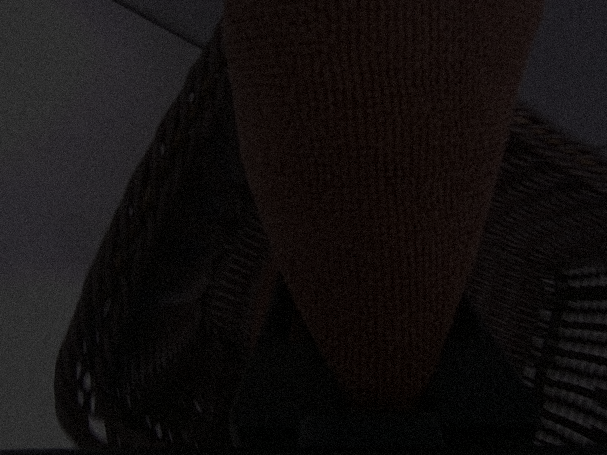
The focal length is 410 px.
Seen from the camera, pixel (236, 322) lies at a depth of 23 centimeters.
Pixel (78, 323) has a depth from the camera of 14 centimeters.
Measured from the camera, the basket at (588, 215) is 23 centimeters away.
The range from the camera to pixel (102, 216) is 25 centimeters.
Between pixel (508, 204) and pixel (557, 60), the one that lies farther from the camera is pixel (508, 204).
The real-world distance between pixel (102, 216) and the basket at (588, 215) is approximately 28 centimeters.
